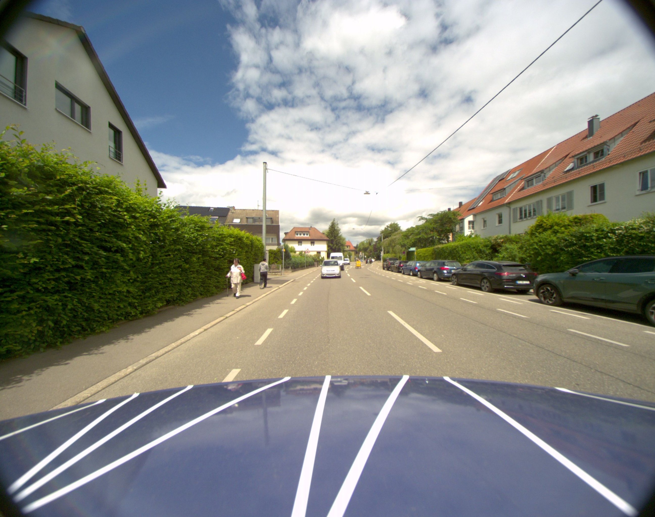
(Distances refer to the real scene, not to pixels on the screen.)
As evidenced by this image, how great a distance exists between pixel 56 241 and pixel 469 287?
51.8 feet

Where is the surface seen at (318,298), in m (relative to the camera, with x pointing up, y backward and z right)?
(-1.61, -10.03, -0.47)

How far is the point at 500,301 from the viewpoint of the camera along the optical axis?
897 cm

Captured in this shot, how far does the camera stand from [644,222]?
814cm

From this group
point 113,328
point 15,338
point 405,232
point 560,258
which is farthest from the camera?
point 405,232

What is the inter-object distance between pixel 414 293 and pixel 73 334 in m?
10.8

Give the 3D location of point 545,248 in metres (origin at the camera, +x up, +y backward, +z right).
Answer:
(0.63, -11.61, 10.97)

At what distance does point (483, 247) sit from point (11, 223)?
23564 mm

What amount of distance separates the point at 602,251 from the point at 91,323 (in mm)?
16355

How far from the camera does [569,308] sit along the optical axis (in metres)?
7.66

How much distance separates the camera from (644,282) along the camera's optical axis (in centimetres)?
530

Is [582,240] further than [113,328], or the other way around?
[582,240]

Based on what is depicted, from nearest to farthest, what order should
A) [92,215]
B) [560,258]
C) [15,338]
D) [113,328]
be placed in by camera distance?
1. [15,338]
2. [92,215]
3. [113,328]
4. [560,258]

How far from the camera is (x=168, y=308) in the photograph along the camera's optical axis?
714 centimetres

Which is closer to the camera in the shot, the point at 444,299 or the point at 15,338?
the point at 15,338

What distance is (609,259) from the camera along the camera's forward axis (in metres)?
8.87

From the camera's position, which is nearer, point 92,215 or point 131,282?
point 92,215

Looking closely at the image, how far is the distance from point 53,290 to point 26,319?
20.3 inches

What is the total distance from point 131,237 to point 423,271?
681 inches

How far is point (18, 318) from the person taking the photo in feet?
11.1

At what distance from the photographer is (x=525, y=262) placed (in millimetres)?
15247

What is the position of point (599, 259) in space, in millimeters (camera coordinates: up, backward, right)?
(44, -9223, 10836)

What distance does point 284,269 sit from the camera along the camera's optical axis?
90.8 ft
